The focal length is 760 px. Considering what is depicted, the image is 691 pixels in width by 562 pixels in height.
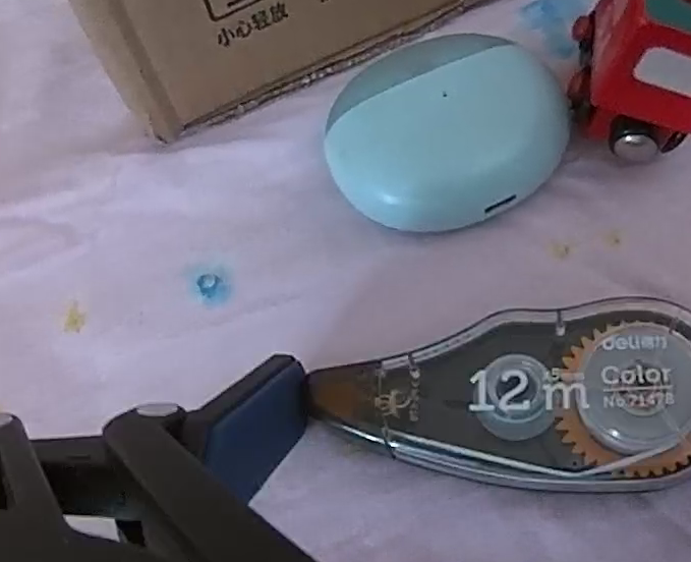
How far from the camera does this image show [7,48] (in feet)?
0.783

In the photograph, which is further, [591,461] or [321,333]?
[321,333]

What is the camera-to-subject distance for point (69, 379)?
0.174 m

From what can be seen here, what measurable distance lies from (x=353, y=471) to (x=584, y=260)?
2.75 inches

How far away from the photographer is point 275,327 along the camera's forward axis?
0.172 m

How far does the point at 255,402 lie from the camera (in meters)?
0.130

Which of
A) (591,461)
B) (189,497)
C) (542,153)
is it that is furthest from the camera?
(542,153)

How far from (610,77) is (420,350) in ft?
0.226

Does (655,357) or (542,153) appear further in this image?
(542,153)

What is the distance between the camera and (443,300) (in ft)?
0.550

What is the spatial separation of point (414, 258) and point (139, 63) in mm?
82

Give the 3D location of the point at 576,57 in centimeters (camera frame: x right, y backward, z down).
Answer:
(6.3, -19.5, -6.1)

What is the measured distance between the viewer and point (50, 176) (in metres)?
0.205

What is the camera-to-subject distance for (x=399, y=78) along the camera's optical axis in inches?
6.86

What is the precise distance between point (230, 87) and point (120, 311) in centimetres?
6.4

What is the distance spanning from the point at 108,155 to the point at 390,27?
3.42 inches

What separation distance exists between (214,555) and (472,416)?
7.7 cm

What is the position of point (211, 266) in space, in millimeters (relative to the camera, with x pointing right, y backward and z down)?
(-33, -183, -3)

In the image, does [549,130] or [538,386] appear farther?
[549,130]

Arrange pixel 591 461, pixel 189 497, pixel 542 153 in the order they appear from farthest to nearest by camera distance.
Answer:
pixel 542 153 → pixel 591 461 → pixel 189 497

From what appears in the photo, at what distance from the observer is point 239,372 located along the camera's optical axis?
0.169 metres

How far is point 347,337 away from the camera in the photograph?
0.168m

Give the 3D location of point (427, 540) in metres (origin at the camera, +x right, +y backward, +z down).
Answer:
(0.014, -0.143, 0.051)
